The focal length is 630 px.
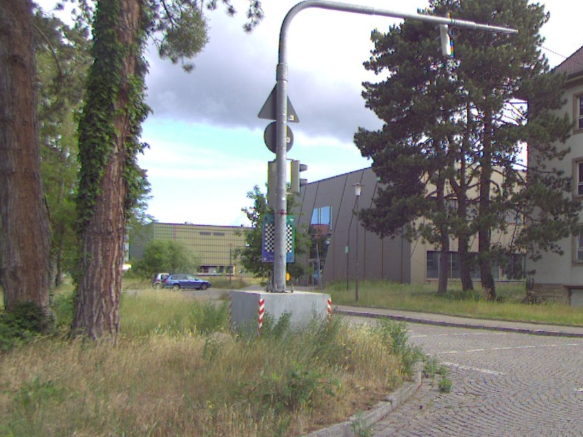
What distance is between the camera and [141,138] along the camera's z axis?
10.6 meters

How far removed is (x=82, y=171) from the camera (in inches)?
387

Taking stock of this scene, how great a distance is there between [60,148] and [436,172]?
905 inches

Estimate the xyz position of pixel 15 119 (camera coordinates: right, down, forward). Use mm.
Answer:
(-4078, -1390, 10034)

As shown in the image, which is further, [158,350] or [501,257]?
[501,257]

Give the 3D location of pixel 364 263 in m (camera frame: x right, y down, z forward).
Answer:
(6.19, 3.66, 53.10)

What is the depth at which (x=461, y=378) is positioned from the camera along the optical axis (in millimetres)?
8725

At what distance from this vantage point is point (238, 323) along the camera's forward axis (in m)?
10.0

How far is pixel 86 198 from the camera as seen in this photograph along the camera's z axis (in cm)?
987

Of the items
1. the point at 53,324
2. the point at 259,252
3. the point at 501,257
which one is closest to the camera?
the point at 53,324

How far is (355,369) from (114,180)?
182 inches

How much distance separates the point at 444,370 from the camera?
366 inches

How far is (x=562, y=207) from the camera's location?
102 ft

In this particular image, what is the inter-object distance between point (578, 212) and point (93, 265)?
98.1ft

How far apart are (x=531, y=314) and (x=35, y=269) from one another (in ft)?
50.4

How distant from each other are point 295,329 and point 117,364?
8.89 feet

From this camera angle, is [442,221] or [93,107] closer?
[93,107]

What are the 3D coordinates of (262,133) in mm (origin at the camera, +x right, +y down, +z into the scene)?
(-507, -1504, 12026)

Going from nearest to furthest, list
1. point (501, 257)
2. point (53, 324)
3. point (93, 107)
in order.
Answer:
1. point (93, 107)
2. point (53, 324)
3. point (501, 257)

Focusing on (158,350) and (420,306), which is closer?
(158,350)

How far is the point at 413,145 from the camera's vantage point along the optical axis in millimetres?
33965

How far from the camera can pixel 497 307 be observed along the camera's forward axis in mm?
21350

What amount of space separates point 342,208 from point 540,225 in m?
28.7
